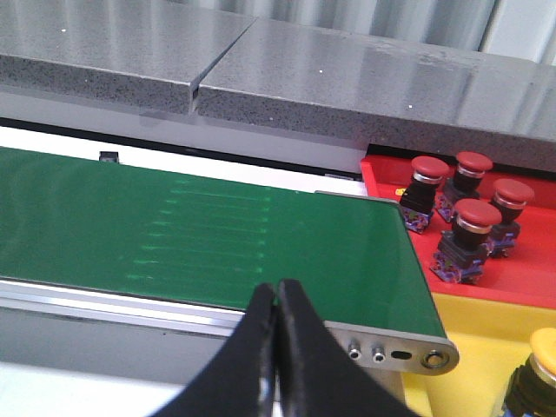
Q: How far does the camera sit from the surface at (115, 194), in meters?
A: Maybe 0.329 m.
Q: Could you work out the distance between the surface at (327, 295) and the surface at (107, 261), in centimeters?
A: Close to 13.8 cm.
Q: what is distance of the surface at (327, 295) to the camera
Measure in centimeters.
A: Roughly 26.5 cm.
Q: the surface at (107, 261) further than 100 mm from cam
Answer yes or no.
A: Yes
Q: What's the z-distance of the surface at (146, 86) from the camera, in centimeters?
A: Roughly 50.3 cm from the viewpoint.
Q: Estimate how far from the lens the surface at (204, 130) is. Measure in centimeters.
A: Approximately 54.7 cm.
